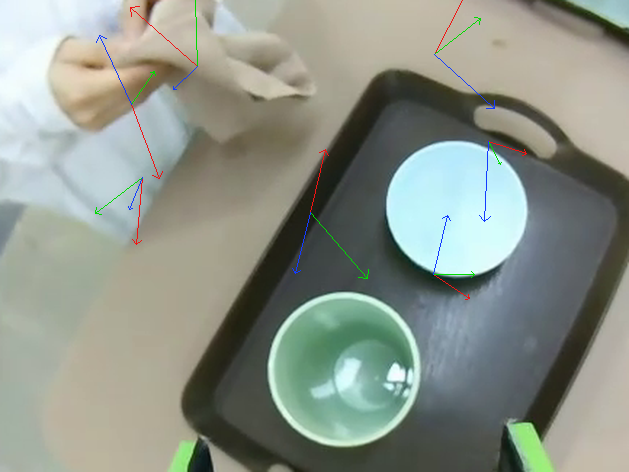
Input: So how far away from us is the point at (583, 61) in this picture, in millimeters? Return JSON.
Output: {"value_mm": 488}
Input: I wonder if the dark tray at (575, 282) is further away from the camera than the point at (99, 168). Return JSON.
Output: {"value": false}
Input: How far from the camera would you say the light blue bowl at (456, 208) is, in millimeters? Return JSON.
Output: {"value_mm": 411}
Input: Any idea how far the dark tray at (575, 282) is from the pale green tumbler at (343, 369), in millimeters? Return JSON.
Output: {"value_mm": 220}
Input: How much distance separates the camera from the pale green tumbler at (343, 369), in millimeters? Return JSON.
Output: {"value_mm": 440}
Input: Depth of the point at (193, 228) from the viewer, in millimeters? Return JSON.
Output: {"value_mm": 515}
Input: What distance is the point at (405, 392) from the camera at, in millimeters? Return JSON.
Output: {"value_mm": 424}
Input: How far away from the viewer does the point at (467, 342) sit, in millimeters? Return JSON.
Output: {"value_mm": 431}
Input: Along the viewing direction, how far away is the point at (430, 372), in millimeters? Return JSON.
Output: {"value_mm": 429}
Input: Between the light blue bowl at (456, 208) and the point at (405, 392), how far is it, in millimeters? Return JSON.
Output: {"value_mm": 158}
